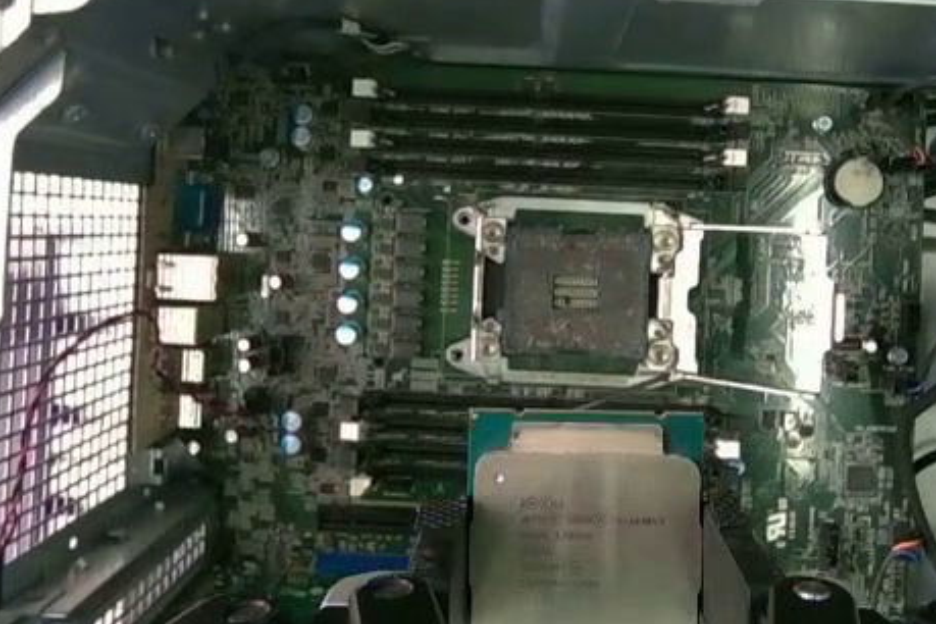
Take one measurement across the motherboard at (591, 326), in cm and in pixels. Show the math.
Actual span ≈ 28.8 cm
Edge pixels: (213, 336), (916, 318)
Apparent span = √((916 − 213)² + (336 − 318)²) = 703 px
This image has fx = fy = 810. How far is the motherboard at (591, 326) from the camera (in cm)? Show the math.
Depth = focal length × actual span / apparent span = 810 × 28.8 / 703 = 33.2 cm
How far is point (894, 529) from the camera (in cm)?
33.5
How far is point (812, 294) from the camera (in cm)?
29.2
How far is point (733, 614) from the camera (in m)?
0.12
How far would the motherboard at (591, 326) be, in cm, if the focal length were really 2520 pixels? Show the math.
Depth = focal length × actual span / apparent span = 2520 × 28.8 / 703 = 103.2 cm
